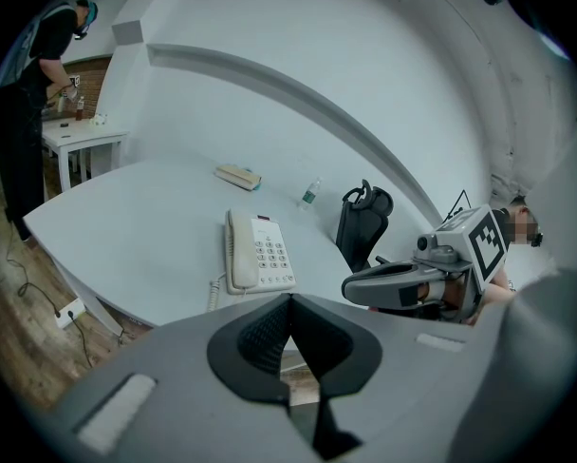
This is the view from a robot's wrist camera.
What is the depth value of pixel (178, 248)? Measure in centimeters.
Approx. 27.1 cm.
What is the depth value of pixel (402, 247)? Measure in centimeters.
Approx. 170.2 cm.
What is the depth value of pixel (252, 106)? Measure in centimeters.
Approx. 83.5 cm.
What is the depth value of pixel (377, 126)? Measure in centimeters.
Approx. 85.5 cm.
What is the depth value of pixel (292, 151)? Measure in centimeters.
Approx. 104.0 cm.
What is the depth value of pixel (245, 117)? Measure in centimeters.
Approx. 86.9 cm.
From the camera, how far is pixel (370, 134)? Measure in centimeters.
Approx. 90.5 cm.
